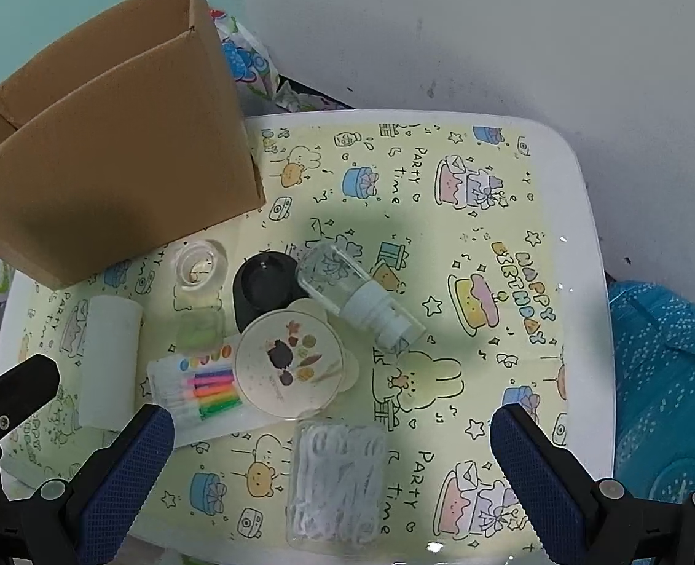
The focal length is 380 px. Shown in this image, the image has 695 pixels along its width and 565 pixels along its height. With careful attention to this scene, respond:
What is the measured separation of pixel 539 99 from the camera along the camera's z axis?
29.0 cm

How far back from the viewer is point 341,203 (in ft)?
0.971

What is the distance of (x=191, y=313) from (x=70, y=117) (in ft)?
0.562

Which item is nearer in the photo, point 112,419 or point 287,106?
point 112,419

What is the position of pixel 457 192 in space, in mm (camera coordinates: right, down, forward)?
(88, -72, 288)

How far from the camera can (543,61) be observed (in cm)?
25.2

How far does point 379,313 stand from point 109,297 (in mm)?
219

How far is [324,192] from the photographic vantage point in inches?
11.86

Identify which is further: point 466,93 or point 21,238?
point 466,93

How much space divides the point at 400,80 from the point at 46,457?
1.754 ft

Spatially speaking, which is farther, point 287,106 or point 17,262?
point 287,106

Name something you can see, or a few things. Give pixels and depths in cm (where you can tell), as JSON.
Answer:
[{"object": "desk", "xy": [577, 260], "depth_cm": 26.0}, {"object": "clear packet", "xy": [338, 484]}, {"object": "black cap", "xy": [264, 281], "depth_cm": 26.9}, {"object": "round dish", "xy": [289, 364], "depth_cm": 24.4}]

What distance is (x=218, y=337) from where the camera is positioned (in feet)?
0.869

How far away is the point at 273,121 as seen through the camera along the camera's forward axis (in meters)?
0.340

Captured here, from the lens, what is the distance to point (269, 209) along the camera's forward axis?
304 mm

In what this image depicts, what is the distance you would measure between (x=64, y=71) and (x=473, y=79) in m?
0.413

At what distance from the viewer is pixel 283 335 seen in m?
0.249

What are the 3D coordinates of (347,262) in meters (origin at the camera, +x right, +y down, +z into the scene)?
(0.000, -0.014, 0.257)
